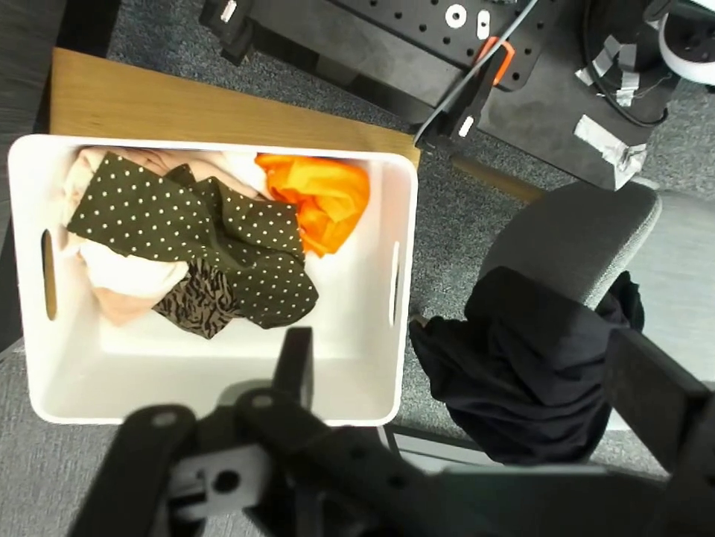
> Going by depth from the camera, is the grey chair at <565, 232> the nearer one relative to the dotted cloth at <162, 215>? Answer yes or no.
No
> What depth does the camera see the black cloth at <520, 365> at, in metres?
Maybe 0.608 metres.
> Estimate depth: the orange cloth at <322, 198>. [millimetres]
632 millimetres, roughly.
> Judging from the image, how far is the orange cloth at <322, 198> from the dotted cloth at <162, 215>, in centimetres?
Around 17.7 centimetres, point to point.
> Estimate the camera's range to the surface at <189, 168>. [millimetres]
Around 576 millimetres.
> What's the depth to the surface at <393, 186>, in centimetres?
I'd estimate 60.1 centimetres.
